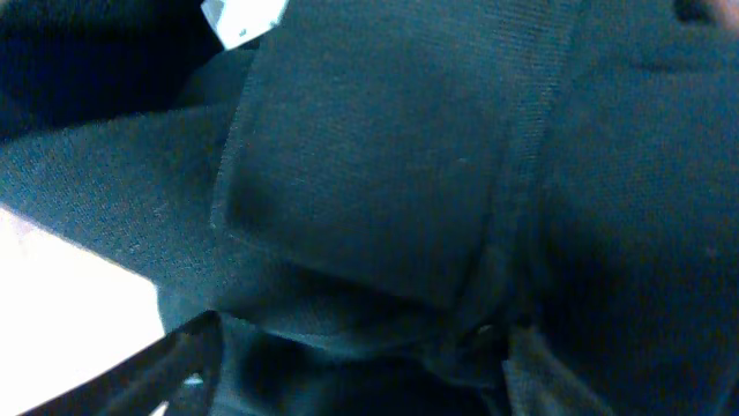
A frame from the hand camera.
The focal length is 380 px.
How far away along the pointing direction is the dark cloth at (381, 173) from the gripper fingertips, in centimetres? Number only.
1.1
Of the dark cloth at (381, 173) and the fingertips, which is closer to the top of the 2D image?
The dark cloth at (381, 173)
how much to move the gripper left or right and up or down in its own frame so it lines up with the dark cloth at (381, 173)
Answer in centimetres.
right: 0.4, then up: 4.2
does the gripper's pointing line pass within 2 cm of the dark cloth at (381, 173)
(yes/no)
No
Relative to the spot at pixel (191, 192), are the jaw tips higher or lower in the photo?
Lower
